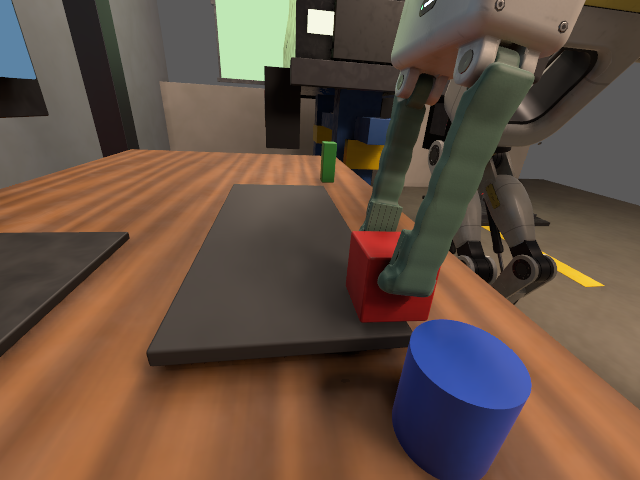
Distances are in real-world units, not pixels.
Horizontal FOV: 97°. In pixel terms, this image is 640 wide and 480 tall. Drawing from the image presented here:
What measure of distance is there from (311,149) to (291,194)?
327.2 centimetres

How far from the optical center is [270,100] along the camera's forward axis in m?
1.419

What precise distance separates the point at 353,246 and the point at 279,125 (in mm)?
1421

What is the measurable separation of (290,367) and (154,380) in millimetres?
84

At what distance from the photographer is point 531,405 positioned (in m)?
0.173

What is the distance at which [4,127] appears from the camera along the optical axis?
4.235 ft

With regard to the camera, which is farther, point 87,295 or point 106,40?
point 106,40

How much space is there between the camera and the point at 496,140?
0.132 metres

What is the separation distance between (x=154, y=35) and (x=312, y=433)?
12.987 ft

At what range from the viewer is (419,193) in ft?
12.019

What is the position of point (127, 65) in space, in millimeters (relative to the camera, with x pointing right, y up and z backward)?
(-1632, 1479, -2381)

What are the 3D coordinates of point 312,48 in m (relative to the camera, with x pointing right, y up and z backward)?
(-0.033, 0.840, -1.233)

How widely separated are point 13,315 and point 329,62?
1.337 metres

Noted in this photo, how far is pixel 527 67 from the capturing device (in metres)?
0.121

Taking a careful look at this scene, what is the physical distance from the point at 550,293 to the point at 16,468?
2192 mm

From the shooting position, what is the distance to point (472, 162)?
13.5 cm

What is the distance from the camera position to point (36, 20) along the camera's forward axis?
4.830 ft

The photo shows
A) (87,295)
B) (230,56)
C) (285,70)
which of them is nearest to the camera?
(87,295)

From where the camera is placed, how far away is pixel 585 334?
4.513 feet

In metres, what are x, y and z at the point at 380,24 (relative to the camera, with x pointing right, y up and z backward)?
(0.256, 0.912, -1.189)

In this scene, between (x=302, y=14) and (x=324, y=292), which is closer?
(x=324, y=292)

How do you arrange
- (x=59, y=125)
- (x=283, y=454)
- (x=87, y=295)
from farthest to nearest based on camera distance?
(x=59, y=125) > (x=87, y=295) > (x=283, y=454)

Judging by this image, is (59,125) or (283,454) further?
(59,125)
